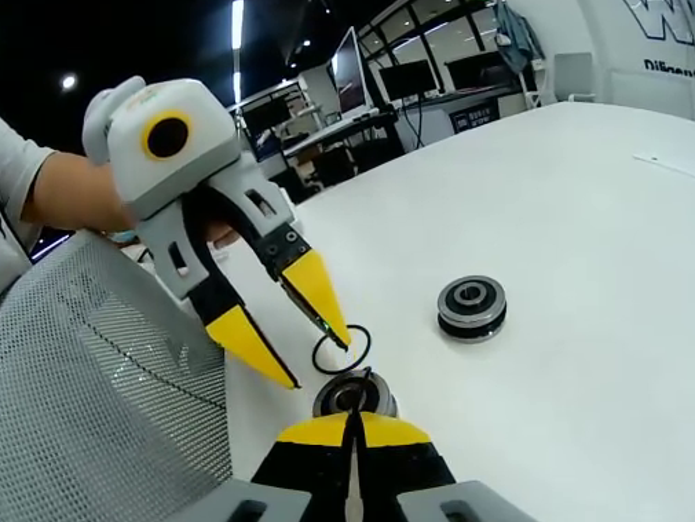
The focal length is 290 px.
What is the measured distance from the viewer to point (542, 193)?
10.21 inches

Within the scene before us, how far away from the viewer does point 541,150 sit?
369mm

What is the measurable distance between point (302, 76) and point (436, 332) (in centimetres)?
539.8

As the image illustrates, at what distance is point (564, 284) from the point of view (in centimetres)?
15.4

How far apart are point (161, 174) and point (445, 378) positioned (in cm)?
18.7

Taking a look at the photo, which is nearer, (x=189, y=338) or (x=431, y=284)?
(x=431, y=284)

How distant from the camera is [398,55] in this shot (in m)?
3.723

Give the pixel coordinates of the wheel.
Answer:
[355, 394]

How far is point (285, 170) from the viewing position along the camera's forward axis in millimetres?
3714

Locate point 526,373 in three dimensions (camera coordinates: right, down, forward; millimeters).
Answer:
(91, 56, 120)

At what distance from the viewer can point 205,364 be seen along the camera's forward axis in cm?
23.6

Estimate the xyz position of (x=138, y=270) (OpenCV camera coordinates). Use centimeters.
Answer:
(-21.8, 0.7, 24.8)

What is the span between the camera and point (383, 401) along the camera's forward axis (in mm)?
125

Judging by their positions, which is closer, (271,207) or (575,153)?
(271,207)

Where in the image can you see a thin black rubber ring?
(366, 333)

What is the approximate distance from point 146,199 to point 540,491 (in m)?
0.235

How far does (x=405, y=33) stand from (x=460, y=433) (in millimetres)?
4892

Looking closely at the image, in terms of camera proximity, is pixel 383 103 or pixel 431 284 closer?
pixel 431 284

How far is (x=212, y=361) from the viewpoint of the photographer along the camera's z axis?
245 mm
